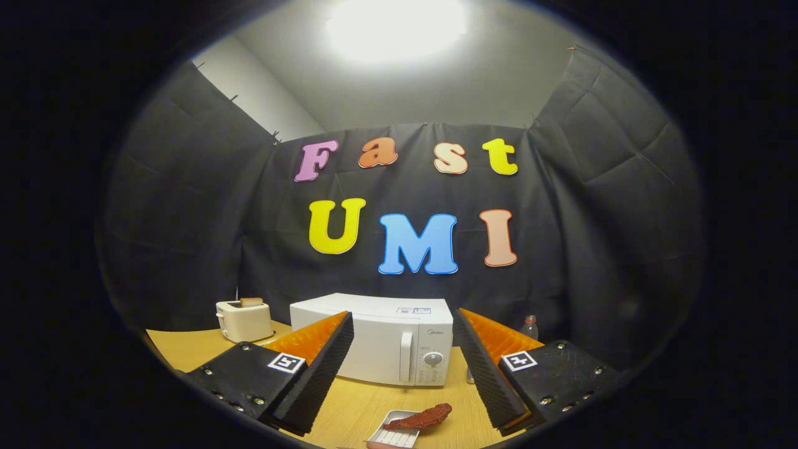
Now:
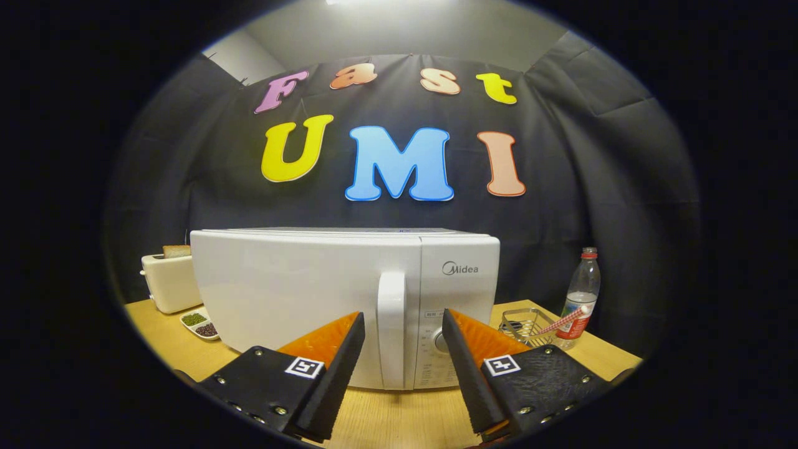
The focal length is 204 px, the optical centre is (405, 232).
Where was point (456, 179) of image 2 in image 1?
[460, 255]
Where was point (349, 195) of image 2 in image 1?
[381, 270]
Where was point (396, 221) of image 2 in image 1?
[414, 291]
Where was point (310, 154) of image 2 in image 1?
[349, 235]
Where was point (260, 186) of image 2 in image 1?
[309, 253]
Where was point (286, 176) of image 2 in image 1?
[331, 249]
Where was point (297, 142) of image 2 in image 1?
[338, 221]
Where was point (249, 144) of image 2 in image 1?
[295, 213]
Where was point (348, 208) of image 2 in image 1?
[380, 279]
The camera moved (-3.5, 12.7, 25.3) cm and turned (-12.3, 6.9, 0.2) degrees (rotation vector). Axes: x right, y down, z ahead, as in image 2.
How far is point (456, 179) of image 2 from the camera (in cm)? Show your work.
Match in image 1: (460, 255)
Lens distortion: too large to triangulate
Depth ≈ 63.1 cm
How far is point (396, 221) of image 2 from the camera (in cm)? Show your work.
Match in image 1: (414, 291)
Lens distortion: too large to triangulate
Depth ≈ 61.5 cm
